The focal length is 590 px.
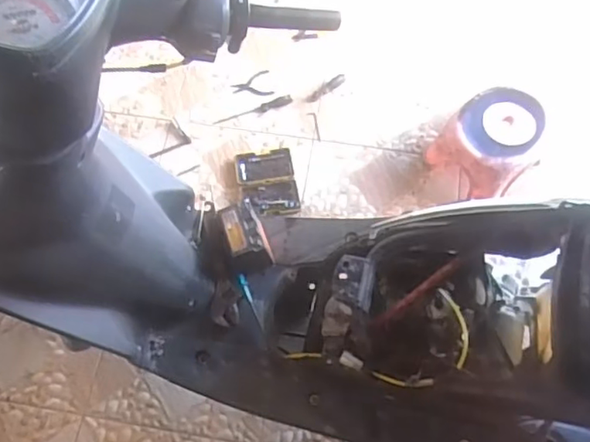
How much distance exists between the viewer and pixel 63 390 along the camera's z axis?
132.1 cm

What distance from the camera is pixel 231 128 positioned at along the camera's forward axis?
161.6 cm

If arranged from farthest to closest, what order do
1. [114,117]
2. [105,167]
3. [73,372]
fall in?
[114,117], [73,372], [105,167]

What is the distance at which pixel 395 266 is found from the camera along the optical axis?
3.170 feet

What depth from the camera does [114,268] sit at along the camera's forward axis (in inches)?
36.62

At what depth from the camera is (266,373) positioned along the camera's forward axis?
1107mm

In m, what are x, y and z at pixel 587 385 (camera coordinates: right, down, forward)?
(0.348, 0.197, 0.709)

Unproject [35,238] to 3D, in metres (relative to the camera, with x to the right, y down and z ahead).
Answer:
(-0.343, 0.023, 0.778)

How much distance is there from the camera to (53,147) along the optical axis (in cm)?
60.8

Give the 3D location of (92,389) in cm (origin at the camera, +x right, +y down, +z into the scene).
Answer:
(-45.7, 38.1, 132.5)

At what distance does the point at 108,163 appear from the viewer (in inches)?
35.49

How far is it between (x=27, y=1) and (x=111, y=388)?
3.268ft

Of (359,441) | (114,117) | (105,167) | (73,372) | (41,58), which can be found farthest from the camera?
(114,117)

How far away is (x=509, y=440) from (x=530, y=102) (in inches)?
37.52

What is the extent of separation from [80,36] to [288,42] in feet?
4.137

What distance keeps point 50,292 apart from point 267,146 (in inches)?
31.88

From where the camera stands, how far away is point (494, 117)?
4.784ft

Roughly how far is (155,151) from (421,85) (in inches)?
30.05

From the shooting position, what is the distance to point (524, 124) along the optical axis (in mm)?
1450

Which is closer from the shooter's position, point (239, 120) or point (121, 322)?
point (121, 322)

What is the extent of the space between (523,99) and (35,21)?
129.7cm

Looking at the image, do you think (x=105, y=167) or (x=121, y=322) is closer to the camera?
(x=105, y=167)

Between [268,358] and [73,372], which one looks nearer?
[268,358]
